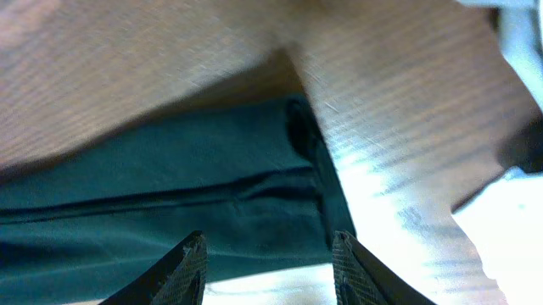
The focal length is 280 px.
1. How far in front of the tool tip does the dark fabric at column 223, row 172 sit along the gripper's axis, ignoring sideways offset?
The dark fabric at column 223, row 172 lies ahead of the gripper tips, along the gripper axis, by 7.5 centimetres.
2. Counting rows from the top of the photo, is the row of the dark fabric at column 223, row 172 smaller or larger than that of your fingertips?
The row number is smaller for the dark fabric at column 223, row 172.
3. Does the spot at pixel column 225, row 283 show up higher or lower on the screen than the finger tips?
In the image, the spot at pixel column 225, row 283 appears lower than the finger tips.
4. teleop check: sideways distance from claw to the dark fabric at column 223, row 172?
The arm's lateral step to align the jaws with the dark fabric at column 223, row 172 is 2.8 centimetres to the left.
